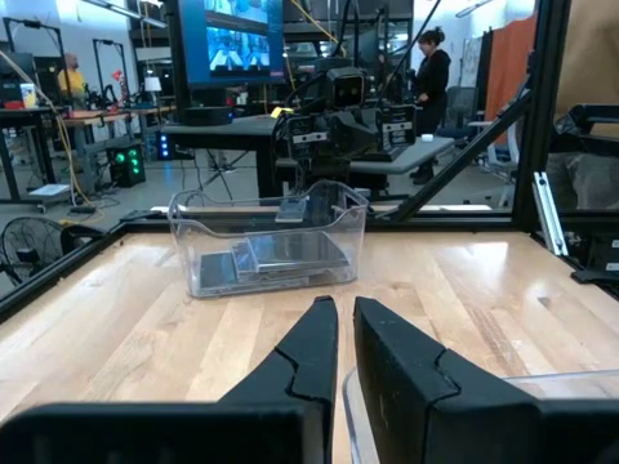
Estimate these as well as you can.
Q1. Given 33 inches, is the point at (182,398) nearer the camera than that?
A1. yes

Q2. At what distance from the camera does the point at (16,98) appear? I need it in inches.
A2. around 137.9 inches

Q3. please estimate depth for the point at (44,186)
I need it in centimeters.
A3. around 382.2 centimeters

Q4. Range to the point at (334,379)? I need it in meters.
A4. around 0.070 meters

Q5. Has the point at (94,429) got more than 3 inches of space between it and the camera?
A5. no

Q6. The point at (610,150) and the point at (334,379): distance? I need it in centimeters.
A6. around 88.3 centimeters

